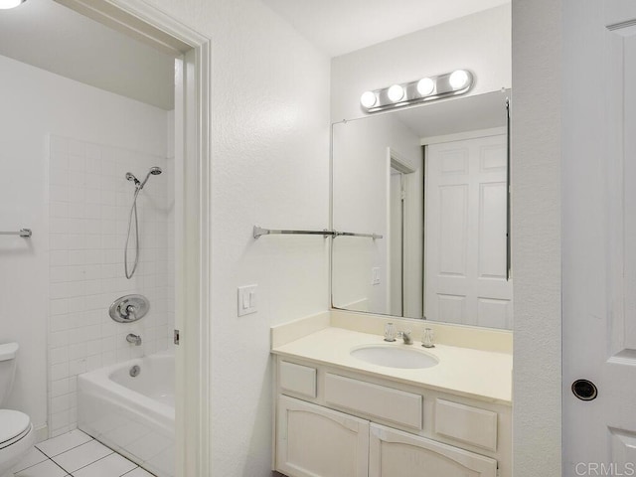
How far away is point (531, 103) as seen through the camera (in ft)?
3.28

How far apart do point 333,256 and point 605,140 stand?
1432mm

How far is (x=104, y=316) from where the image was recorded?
2541mm

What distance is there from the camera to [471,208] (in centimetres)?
175

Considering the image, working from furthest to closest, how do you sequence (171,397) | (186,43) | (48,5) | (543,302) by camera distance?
(171,397) > (48,5) > (186,43) > (543,302)

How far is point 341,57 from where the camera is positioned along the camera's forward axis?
2145 millimetres

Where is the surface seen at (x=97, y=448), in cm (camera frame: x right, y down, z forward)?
(-134, 128, 218)

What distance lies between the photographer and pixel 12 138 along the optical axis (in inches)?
83.3

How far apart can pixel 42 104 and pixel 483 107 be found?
8.45 ft

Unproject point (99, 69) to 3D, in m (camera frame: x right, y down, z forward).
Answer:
(-1.34, -1.04, 2.20)

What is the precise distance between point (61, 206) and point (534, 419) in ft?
8.90

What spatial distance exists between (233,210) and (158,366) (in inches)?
74.1

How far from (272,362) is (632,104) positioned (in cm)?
160

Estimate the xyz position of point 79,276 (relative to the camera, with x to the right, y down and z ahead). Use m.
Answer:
(-1.60, 0.26, 2.40)

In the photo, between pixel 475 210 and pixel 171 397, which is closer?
pixel 475 210

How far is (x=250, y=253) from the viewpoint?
158 centimetres

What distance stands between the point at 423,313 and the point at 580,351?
0.93 metres

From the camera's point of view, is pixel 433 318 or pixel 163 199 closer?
pixel 433 318

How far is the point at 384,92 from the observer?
77.9 inches

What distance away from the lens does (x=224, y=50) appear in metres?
1.45

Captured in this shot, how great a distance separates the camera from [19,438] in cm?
162

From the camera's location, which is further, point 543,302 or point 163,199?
point 163,199

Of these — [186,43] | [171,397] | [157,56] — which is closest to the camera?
[186,43]
